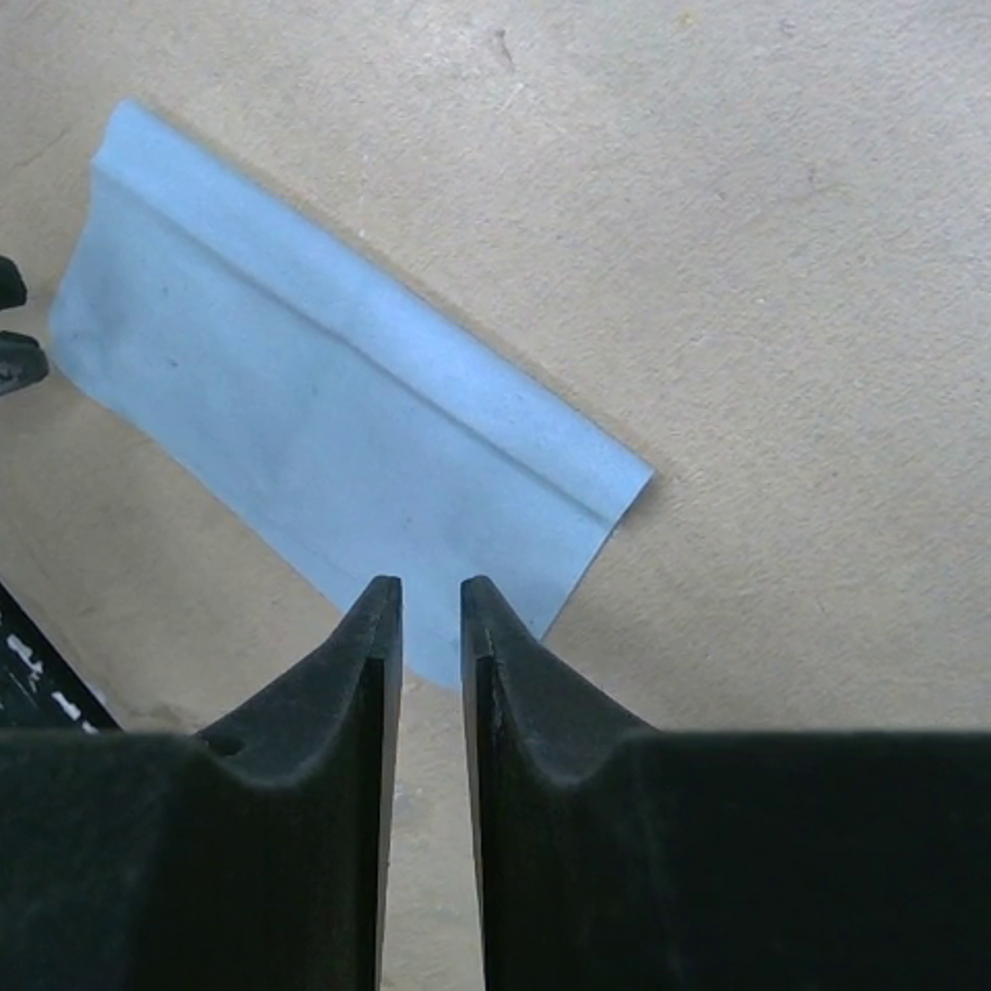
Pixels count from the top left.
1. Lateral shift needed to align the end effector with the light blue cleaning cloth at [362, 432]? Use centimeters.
Maybe 1.5 centimeters left.
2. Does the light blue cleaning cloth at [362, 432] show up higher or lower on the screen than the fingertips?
The light blue cleaning cloth at [362, 432] is higher in the picture.
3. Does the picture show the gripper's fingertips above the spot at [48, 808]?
Yes.
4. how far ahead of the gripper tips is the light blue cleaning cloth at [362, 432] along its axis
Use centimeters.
Close to 4.1 centimeters.
